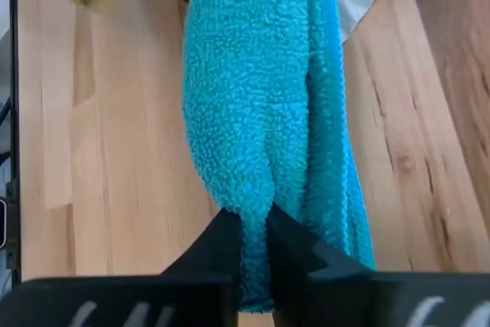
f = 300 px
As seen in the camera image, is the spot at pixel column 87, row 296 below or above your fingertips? below
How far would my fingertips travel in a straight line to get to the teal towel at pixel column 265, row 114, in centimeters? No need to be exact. roughly 4 cm
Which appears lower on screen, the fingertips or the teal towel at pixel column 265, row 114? the fingertips
